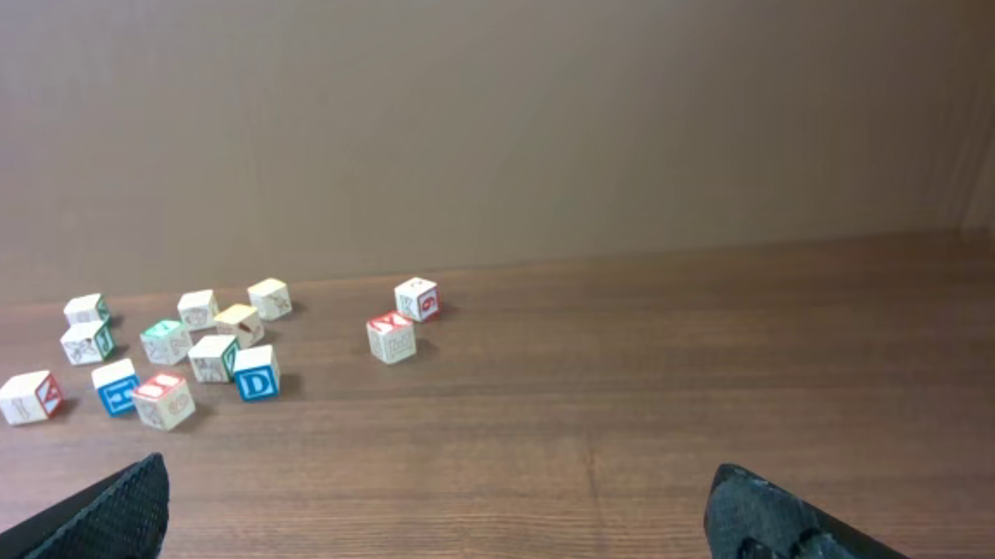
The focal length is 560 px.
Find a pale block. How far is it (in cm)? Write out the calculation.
Position in the image: (392, 332)
Edge pixels: (369, 342), (415, 333)
Apparent span = sqrt((415 - 369)^2 + (342 - 333)^2) = 47 px
Physical span ≈ 3.9 cm
Distance = focal length * physical span / apparent span = 560 * 3.9 / 47 = 46.5 cm
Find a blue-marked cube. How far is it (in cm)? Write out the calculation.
Position in the image: (257, 364)
Edge pixels: (251, 349), (262, 398)
Apparent span = sqrt((262 - 251)^2 + (398 - 349)^2) = 50 px
Physical span ≈ 4.0 cm
Distance = focal length * physical span / apparent span = 560 * 4.0 / 50 = 44.8 cm
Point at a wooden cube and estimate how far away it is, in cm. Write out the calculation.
Position in the image: (26, 397)
Edge pixels: (24, 375), (33, 421)
Apparent span = sqrt((33 - 24)^2 + (421 - 375)^2) = 47 px
Physical span ≈ 3.8 cm
Distance = focal length * physical span / apparent span = 560 * 3.8 / 47 = 45.3 cm
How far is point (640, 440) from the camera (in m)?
0.36
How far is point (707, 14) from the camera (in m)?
0.51
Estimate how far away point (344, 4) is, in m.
0.52
